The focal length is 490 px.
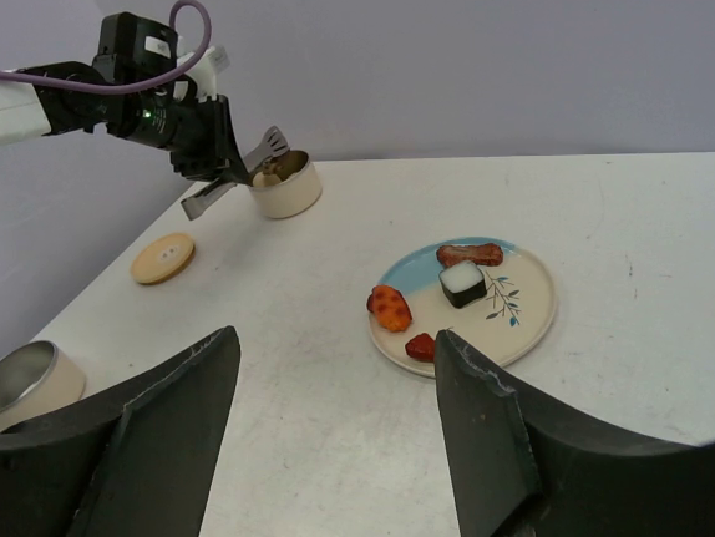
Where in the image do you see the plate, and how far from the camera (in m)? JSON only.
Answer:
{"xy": [523, 310], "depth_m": 0.509}

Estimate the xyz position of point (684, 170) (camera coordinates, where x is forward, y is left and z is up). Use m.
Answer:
(0.613, -0.411, 0.123)

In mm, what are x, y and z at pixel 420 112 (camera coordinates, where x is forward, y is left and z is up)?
(783, -99, 246)

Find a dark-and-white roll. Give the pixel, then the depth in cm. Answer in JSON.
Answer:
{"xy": [464, 284], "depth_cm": 52.6}

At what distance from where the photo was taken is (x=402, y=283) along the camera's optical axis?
598 millimetres

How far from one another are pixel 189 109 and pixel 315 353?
0.314m

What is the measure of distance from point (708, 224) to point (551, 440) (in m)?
0.594

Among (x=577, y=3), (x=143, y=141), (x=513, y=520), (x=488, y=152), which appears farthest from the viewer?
(x=488, y=152)

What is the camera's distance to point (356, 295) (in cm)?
61.8

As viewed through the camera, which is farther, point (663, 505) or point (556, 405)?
point (556, 405)

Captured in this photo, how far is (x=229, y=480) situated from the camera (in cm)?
47.1

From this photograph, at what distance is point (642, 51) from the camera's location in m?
0.594

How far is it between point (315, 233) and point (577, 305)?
39.3 centimetres

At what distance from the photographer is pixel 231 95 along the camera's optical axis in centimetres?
92.1

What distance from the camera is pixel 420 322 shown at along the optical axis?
54.2 cm

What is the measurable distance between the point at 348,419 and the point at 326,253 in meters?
0.281

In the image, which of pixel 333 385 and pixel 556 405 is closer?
pixel 556 405

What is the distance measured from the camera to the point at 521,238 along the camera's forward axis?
60.7cm

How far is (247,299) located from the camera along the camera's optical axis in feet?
2.230
